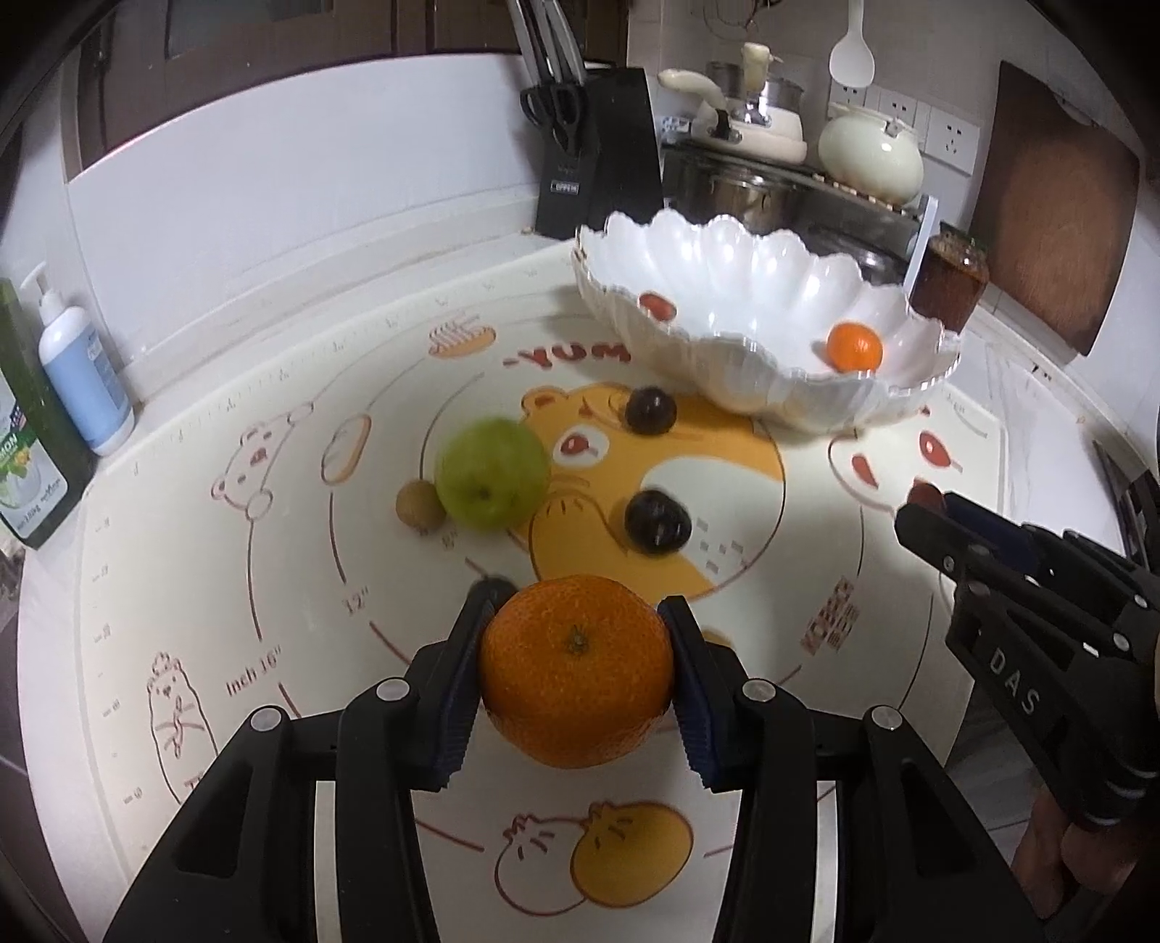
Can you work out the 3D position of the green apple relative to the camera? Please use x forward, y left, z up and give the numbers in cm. (16.9, 3.2, 0.7)
